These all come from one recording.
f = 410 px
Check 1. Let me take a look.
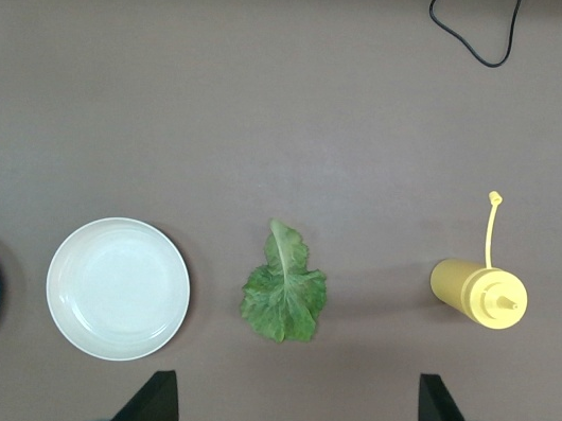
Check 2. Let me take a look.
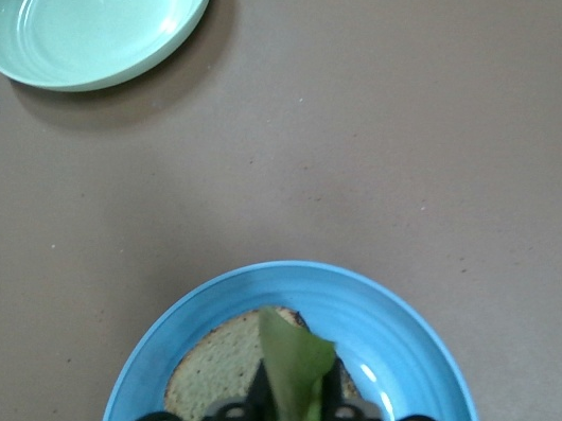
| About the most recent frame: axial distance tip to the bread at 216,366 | 60mm |
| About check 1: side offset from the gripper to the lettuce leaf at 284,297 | 47mm left |
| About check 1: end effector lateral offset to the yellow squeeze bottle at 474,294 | 163mm right |
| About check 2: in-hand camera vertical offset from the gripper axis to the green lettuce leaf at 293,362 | 21mm up |
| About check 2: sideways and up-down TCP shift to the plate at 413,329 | 56mm right and 3mm up |
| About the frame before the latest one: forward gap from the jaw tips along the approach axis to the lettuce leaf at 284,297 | 396mm |
